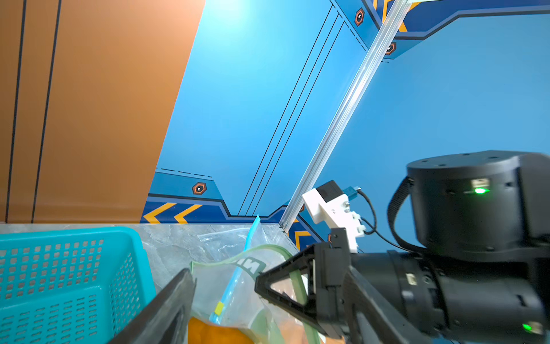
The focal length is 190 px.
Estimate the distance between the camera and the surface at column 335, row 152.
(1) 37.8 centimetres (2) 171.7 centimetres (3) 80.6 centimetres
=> (3) 80.6 centimetres
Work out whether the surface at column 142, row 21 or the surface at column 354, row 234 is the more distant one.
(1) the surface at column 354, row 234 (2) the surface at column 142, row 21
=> (2) the surface at column 142, row 21
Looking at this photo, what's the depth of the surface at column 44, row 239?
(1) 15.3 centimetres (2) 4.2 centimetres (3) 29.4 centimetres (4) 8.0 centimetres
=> (3) 29.4 centimetres
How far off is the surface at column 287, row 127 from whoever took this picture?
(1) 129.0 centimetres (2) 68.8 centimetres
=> (2) 68.8 centimetres
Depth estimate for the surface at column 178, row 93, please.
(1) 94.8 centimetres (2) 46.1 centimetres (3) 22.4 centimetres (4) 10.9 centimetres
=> (2) 46.1 centimetres
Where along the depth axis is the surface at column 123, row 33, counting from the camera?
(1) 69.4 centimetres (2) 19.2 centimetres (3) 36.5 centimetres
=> (3) 36.5 centimetres
